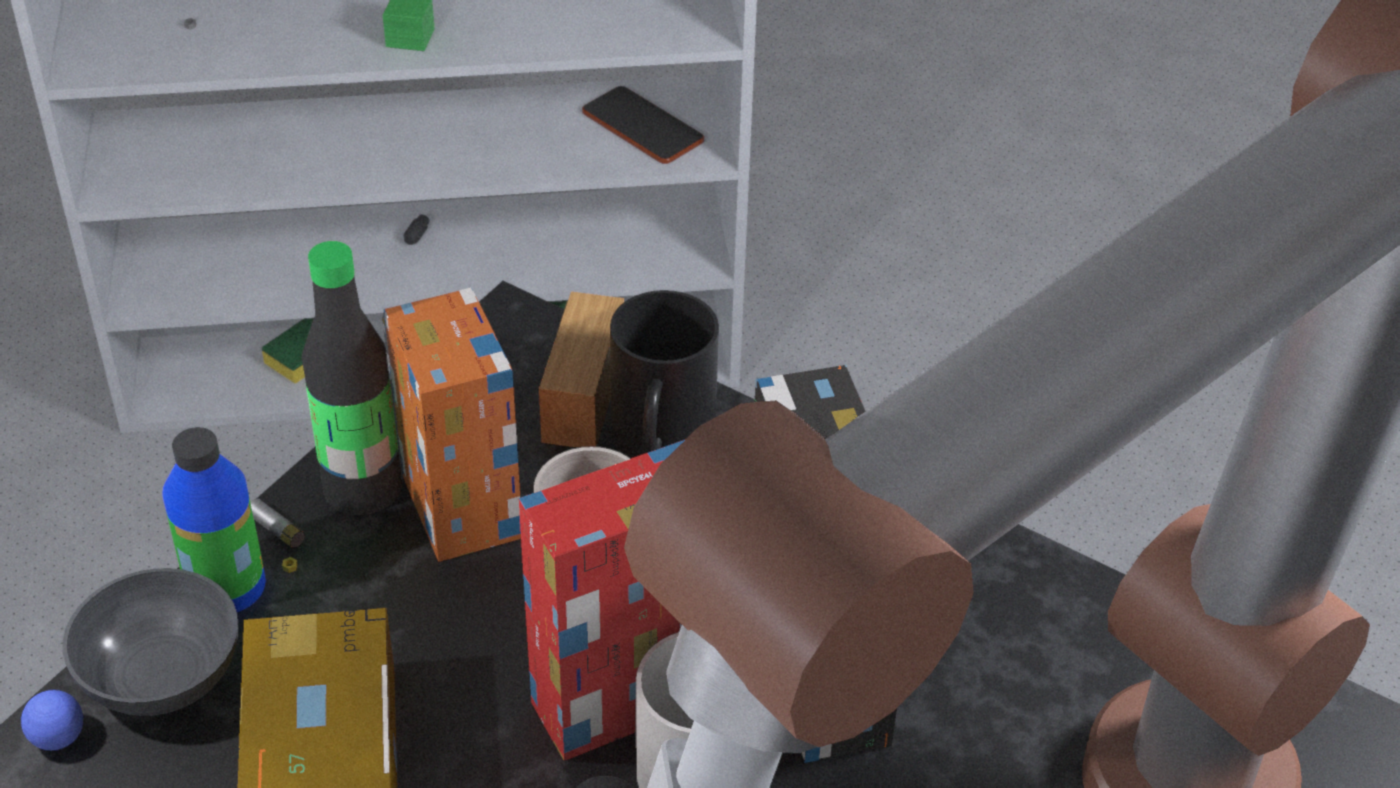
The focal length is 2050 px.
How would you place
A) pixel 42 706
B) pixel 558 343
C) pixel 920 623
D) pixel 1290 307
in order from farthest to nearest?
pixel 558 343 > pixel 42 706 > pixel 1290 307 > pixel 920 623

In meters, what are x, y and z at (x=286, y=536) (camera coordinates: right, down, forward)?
(-0.305, 0.105, 1.509)

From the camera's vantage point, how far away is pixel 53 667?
243.2 cm

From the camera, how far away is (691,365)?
151.5 centimetres

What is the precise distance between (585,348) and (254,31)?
101.6cm

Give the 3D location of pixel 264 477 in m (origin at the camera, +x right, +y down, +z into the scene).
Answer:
(-0.565, 0.108, 2.659)

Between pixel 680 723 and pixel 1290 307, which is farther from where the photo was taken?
pixel 680 723

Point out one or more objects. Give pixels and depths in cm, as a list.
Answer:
- bowl [151, 641]: 144.6 cm
- box [455, 422]: 141.9 cm

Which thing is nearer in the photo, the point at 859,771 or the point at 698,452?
the point at 698,452

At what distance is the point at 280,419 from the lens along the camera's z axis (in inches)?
107.58

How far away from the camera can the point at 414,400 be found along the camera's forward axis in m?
1.42

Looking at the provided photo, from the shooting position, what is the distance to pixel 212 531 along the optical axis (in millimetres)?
1409

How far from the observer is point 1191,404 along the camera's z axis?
278.9 cm

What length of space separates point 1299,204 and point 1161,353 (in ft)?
0.33

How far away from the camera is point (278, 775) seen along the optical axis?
129.7 centimetres

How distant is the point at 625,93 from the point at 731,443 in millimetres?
1788

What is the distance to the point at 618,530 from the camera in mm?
1254

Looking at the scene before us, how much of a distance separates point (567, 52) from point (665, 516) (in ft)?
5.18
